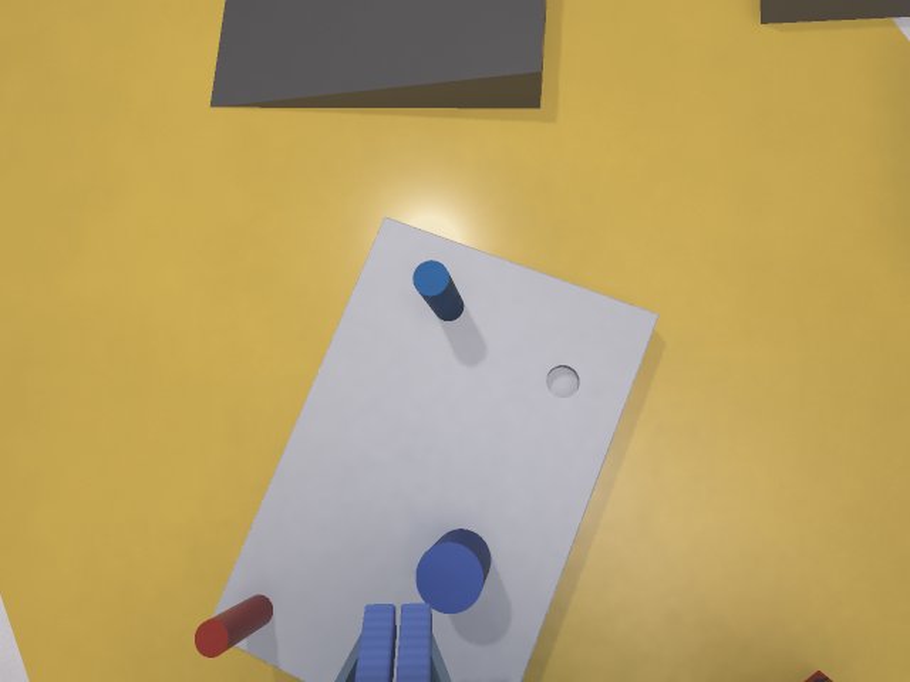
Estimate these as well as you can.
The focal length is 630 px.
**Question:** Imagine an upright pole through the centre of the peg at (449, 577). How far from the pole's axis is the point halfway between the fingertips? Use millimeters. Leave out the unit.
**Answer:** 6

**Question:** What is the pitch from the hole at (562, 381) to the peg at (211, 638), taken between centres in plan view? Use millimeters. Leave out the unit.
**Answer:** 113

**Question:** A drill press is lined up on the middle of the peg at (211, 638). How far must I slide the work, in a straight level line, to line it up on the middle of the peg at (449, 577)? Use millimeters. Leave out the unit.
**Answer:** 63

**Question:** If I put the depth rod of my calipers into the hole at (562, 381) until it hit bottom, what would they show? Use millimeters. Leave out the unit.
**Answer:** 6

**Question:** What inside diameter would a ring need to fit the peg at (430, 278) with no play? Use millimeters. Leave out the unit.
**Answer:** 9

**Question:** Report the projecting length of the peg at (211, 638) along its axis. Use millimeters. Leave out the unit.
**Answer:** 28

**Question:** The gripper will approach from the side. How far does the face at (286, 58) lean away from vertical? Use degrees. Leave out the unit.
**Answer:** 80

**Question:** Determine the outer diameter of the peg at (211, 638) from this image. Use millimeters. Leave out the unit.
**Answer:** 9

